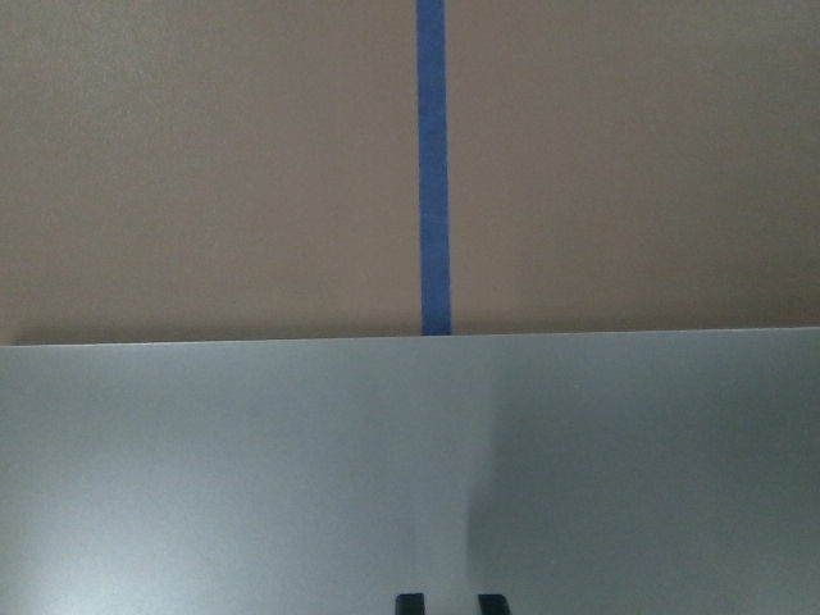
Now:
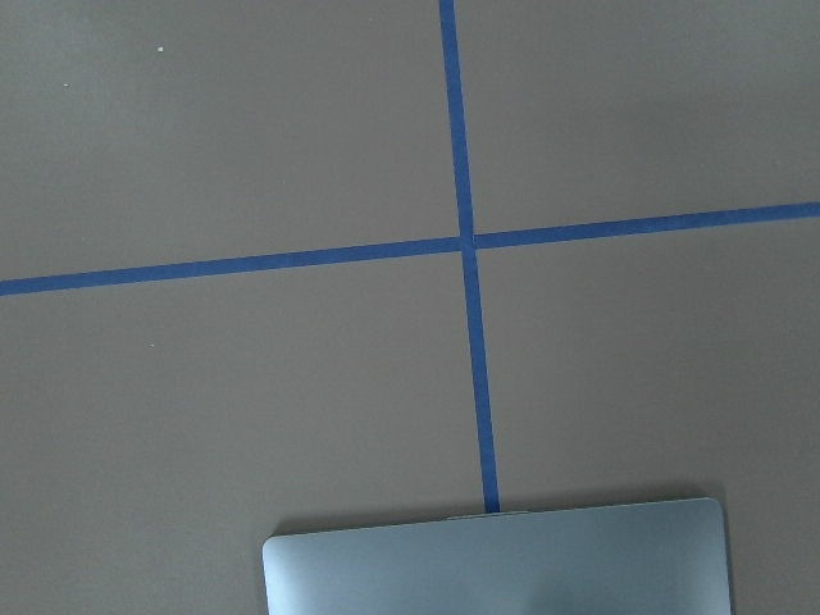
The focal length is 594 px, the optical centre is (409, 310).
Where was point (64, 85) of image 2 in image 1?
out of view
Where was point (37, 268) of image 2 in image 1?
out of view
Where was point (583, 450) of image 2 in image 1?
[626, 234]
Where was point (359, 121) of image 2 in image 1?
out of view
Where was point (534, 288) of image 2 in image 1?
out of view
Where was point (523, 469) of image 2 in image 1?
[504, 265]
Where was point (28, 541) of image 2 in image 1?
out of view
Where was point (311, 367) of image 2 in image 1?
[121, 53]
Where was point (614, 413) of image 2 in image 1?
[689, 166]
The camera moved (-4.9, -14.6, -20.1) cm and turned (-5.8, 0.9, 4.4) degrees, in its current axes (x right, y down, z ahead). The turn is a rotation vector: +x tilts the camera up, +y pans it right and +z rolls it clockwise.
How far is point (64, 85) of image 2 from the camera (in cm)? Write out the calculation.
In image 1: out of view, so can't triangulate
Depth by eye ≈ 40.8 cm
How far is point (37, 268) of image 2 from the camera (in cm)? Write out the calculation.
In image 1: out of view, so can't triangulate
Depth by eye ≈ 41.2 cm
